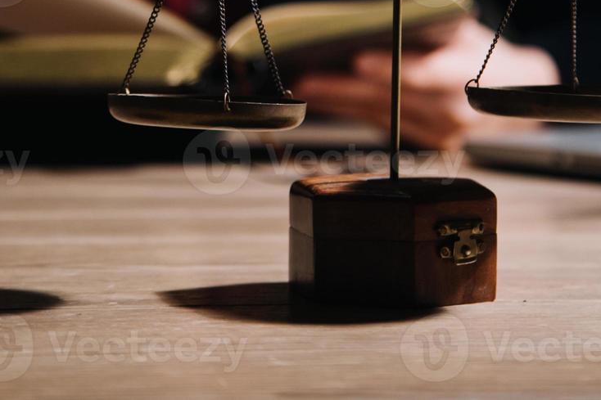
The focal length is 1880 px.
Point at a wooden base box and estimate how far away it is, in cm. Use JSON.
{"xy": [391, 240], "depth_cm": 75.5}
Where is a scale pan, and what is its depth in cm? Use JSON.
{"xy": [208, 112], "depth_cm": 74.5}
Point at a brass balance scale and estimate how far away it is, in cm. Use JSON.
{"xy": [391, 207], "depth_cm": 74.9}
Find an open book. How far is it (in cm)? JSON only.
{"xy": [178, 50], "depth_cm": 122.3}
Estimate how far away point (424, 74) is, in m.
1.420
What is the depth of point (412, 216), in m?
0.748
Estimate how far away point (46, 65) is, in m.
1.259
